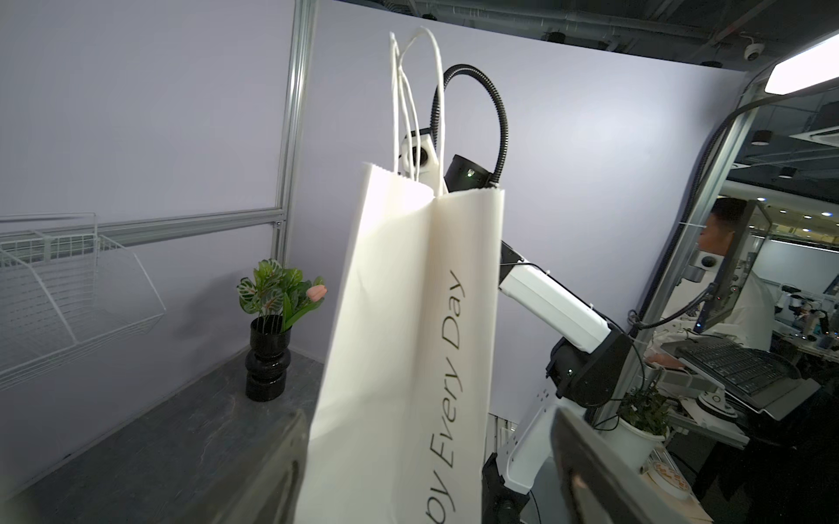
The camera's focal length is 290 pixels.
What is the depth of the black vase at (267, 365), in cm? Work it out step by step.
Physical size ≈ 19.6 cm
Edge pixels: (267, 316), (267, 400)
Size in pixels = 400 - 316 = 84 px
Depth = focal length * physical size / size in pixels = 290 * 19.6 / 84 = 67.7 cm
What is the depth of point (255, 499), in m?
0.067
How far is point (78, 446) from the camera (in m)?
0.543
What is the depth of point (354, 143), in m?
0.811
